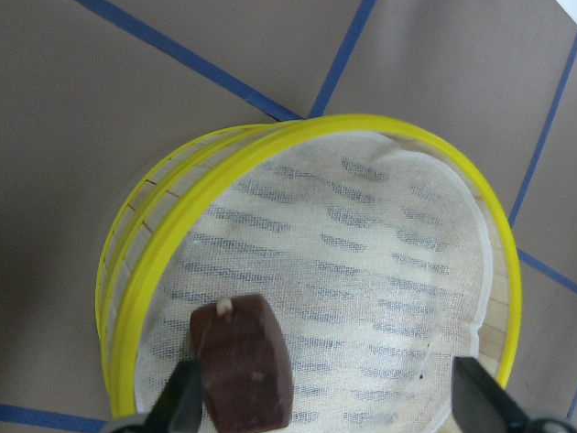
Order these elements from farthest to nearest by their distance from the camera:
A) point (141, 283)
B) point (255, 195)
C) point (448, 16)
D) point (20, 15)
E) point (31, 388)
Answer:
point (448, 16) → point (31, 388) → point (20, 15) → point (255, 195) → point (141, 283)

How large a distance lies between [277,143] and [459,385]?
11.1 cm

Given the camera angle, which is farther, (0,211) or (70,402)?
(70,402)

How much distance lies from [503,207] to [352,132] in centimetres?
28.1

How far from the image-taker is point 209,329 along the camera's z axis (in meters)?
0.185

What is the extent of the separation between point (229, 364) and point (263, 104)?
177mm

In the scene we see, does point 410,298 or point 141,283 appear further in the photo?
point 410,298

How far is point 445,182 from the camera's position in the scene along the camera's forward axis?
23.6cm

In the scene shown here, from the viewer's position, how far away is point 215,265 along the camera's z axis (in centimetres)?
20.0

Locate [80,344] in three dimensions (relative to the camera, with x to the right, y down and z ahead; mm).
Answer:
(-128, 79, 261)

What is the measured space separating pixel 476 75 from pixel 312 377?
297 mm

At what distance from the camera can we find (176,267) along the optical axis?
0.625 ft

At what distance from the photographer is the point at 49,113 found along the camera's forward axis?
23.8 centimetres

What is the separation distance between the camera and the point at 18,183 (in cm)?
23.6

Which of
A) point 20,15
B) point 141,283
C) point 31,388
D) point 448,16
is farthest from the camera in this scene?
point 448,16

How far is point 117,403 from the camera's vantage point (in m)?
0.165

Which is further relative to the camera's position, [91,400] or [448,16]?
[448,16]

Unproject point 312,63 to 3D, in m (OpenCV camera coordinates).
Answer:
(0.017, -0.110, 0.303)

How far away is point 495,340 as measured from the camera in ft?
0.835

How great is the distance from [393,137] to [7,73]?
0.676ft

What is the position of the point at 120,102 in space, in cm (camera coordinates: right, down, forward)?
(-10.0, -6.8, 25.3)

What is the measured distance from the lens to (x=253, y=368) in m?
0.188

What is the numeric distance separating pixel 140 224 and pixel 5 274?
105 mm
